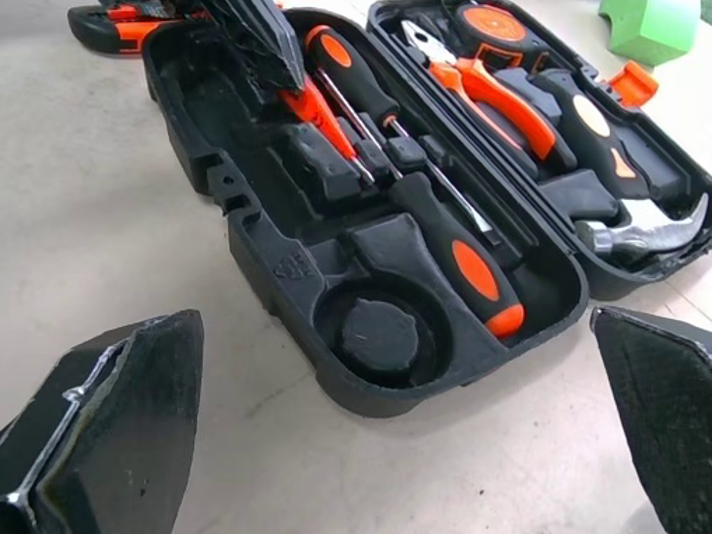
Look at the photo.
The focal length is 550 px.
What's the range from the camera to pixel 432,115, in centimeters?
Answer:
I'd say 30.9 centimetres.
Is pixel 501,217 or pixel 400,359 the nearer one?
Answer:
The nearer one is pixel 400,359.
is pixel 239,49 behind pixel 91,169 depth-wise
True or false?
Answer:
true
